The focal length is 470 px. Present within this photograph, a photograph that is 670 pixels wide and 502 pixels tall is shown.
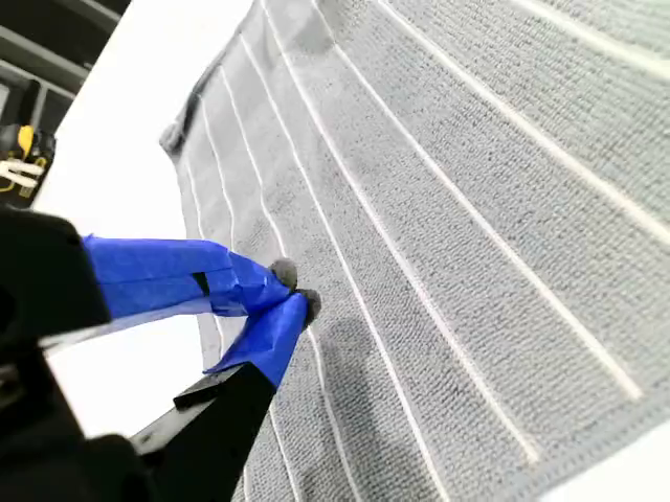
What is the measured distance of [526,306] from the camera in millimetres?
119

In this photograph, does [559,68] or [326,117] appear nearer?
[559,68]

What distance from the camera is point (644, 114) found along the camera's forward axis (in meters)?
0.11

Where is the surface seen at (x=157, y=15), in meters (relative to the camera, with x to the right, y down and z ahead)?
(-0.183, -0.239, 0.482)

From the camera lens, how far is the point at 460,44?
0.16m

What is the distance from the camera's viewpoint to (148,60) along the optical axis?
0.46 meters

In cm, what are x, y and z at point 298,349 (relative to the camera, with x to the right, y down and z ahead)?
(-1.4, 3.6, 17.2)

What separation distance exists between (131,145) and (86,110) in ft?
0.84

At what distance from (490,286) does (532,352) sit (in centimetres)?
2.1

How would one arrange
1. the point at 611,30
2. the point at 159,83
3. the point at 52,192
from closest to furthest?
the point at 611,30 < the point at 159,83 < the point at 52,192

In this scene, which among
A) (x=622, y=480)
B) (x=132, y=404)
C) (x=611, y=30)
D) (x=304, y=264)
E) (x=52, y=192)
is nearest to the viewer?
(x=622, y=480)

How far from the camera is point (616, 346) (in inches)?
4.02

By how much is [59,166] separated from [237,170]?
518 mm

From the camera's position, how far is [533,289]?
0.391 ft

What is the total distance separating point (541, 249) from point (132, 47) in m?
0.54

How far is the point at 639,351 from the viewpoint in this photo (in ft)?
0.33

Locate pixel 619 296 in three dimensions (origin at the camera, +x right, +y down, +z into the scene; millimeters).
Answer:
(62, 10, 105)

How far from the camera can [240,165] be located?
0.833ft

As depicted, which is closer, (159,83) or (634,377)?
(634,377)

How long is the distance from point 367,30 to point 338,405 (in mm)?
153

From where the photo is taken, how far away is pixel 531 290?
0.12 m

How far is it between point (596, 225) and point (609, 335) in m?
0.03
